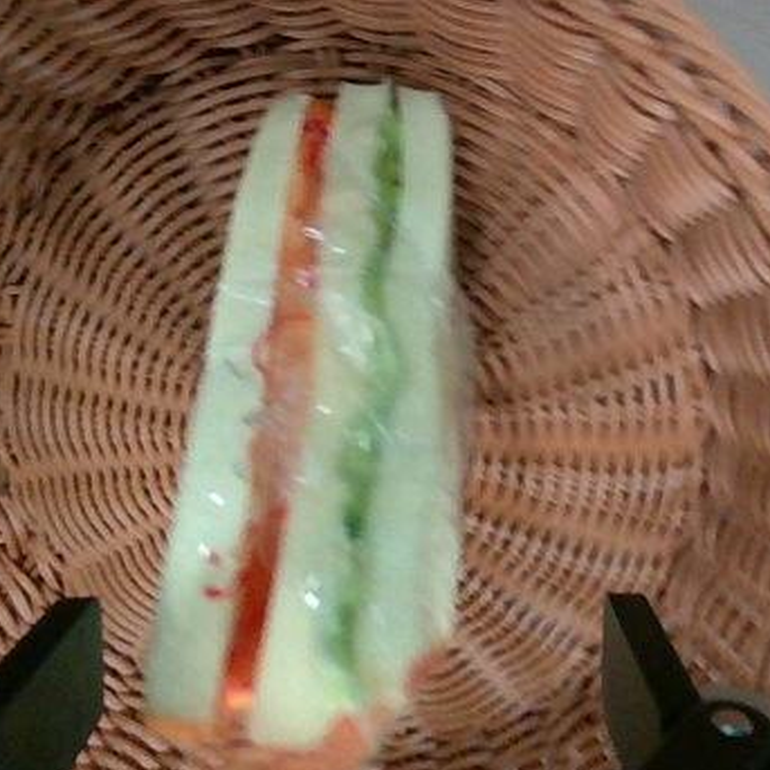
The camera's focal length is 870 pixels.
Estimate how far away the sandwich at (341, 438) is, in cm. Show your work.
Actual size: about 5.5 cm
Edges: (194, 410), (463, 462)
Size in the image = sqrt((463 - 194)^2 + (462 - 410)^2) = 274 px
Distance = focal length * actual size / size in the image = 870 * 5.5 / 274 = 17.5 cm
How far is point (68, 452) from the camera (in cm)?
26.7
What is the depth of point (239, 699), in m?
0.152
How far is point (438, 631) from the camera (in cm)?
16.7
